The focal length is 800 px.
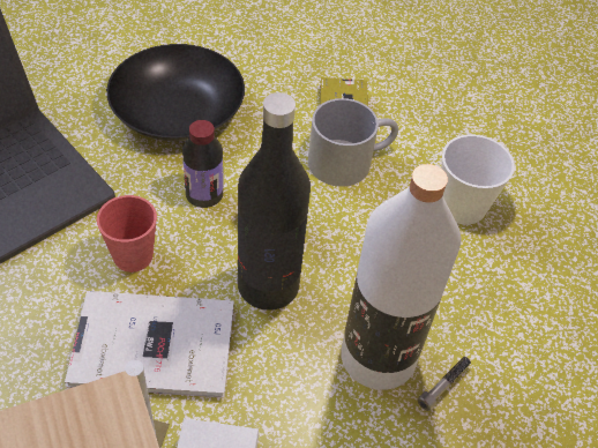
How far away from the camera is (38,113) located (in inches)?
44.00

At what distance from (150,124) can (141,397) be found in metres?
0.588

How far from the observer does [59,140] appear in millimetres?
1089

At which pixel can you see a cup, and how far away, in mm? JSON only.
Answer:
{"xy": [475, 169], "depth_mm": 1067}

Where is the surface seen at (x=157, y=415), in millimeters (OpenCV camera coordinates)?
(-153, 207, 868)

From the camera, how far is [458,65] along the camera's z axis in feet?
4.120

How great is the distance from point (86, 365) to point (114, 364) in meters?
0.031

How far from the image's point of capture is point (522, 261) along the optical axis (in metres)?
1.027

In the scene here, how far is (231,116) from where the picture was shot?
1.095 meters

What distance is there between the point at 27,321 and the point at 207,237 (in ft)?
0.784

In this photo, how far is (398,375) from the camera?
0.883 m

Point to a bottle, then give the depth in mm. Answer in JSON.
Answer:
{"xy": [400, 282], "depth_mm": 737}

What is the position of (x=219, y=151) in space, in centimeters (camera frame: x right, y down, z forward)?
(-9.8, -8.9, 99.1)

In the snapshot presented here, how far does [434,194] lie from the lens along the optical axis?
2.236ft

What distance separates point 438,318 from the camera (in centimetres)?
96.7

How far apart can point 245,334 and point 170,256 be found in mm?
144
